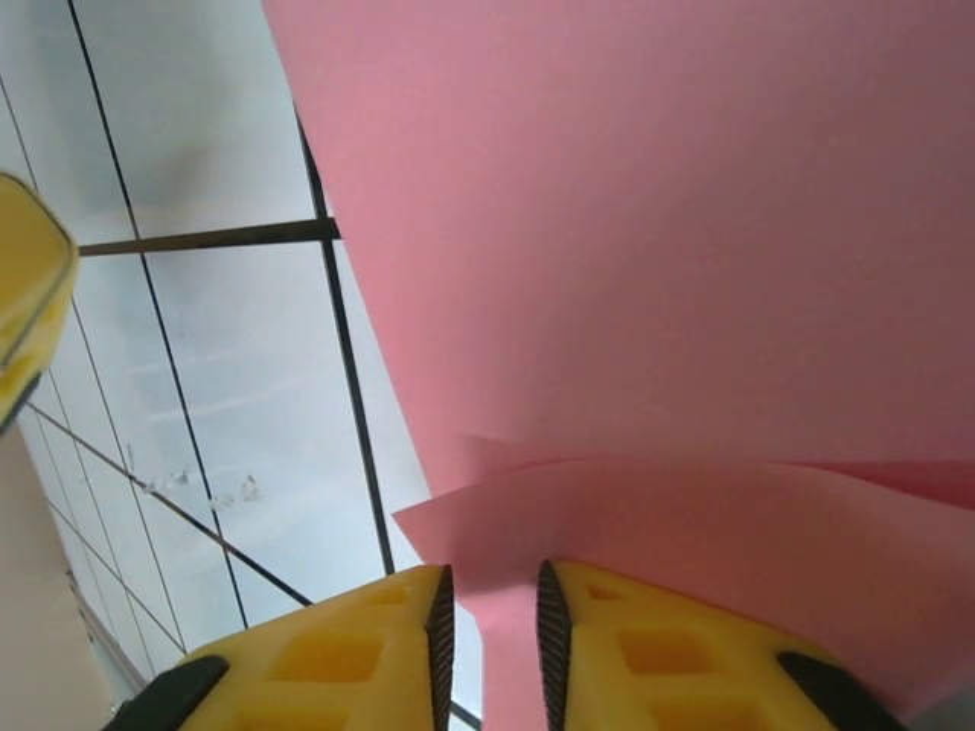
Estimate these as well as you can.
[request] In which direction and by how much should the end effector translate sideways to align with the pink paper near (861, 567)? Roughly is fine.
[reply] The left/right displacement of the pink paper near (861, 567) relative to the tool tip is 0.04 meters right.
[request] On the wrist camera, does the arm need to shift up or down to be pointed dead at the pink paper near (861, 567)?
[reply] As shown by the wrist cam, the gripper reaches the pink paper near (861, 567) in aim by moving up.
